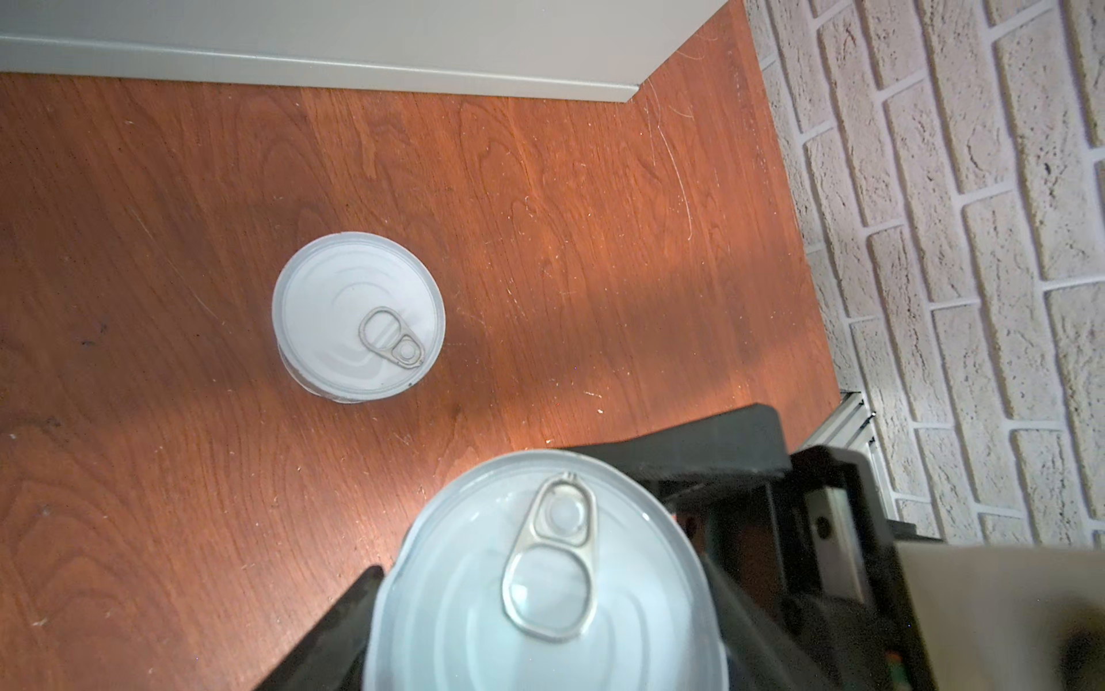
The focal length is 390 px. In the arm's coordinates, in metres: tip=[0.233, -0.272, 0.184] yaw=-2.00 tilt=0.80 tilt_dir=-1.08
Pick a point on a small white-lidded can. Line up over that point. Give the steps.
Small white-lidded can: at (358, 308)
Where the gripper would land: (539, 585)
Gap right in the picture ≈ -0.030 m
Gap up in the picture ≈ 0.086 m
Picture right, in the arm's axes = (cos(yaw), sin(yaw)) = (cos(-2.00), sin(-2.00)) = (-0.416, -0.909)
Picture up, in the arm's axes = (-sin(yaw), cos(yaw)) = (0.909, -0.416)
Move = gap right * picture right + gap up * picture up = -0.030 * (-0.416, -0.909) + 0.086 * (0.909, -0.416) = (0.091, -0.009) m
Goal = tip + move = (0.233, -0.272) + (0.091, -0.009) = (0.324, -0.281) m
Length of the move = sqrt(0.091^2 + (-0.009)^2) = 0.091 m
Already lined up (within 0.02 m)? 0.091 >= 0.02, so no
